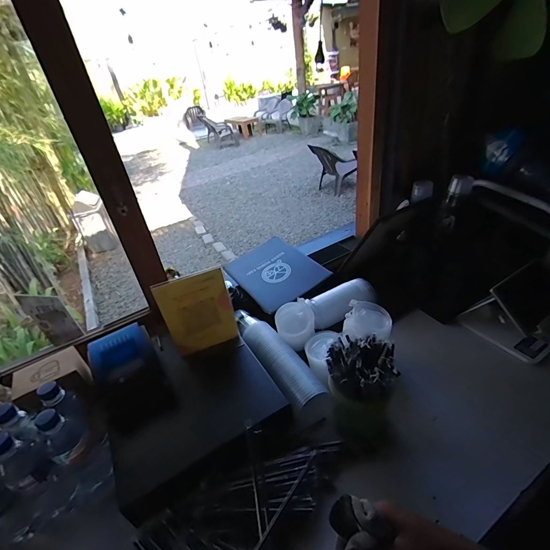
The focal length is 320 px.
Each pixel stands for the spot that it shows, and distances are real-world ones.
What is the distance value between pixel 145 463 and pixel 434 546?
515 millimetres

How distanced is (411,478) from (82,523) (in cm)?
60.4

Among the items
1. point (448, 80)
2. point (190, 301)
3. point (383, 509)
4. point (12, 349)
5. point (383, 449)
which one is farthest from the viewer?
point (12, 349)

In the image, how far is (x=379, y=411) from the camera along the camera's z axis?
26.06 inches

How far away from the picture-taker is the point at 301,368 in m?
0.72

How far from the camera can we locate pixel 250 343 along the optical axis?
2.584 ft

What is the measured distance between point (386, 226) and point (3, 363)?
2.17m

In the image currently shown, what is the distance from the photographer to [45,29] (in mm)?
560

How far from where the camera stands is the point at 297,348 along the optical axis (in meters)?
0.78

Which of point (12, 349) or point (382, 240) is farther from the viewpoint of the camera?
point (12, 349)

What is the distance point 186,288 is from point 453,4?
2.614 ft

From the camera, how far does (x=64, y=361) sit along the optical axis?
2.167 ft

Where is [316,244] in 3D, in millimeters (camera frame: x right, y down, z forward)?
(173, -128, 1356)

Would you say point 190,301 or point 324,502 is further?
point 190,301

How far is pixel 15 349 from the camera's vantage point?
6.726 ft

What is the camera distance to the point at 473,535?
0.50m

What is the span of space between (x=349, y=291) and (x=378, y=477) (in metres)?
0.44

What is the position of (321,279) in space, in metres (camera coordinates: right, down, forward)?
(0.137, 0.015, 0.953)

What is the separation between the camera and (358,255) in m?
0.99

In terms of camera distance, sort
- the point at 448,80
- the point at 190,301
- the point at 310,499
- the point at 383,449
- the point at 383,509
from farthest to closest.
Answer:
the point at 448,80 > the point at 190,301 > the point at 383,449 > the point at 310,499 > the point at 383,509

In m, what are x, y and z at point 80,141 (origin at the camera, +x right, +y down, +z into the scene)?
(-0.400, -0.274, 0.660)

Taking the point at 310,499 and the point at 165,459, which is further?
the point at 165,459

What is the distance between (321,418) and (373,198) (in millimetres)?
720
